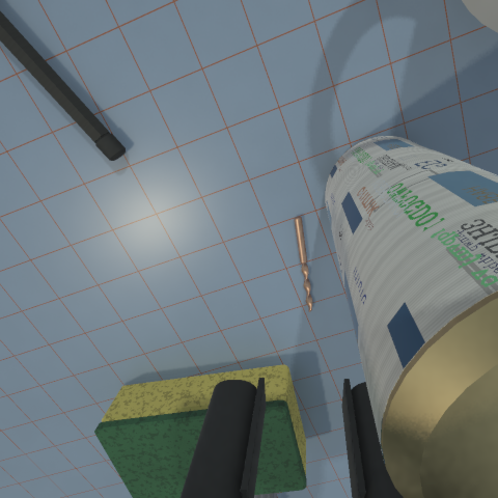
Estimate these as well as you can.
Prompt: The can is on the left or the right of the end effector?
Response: right

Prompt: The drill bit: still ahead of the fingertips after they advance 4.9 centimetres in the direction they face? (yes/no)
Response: yes

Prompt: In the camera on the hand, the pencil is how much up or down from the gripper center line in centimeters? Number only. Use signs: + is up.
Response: 8.5

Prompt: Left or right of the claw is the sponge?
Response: left

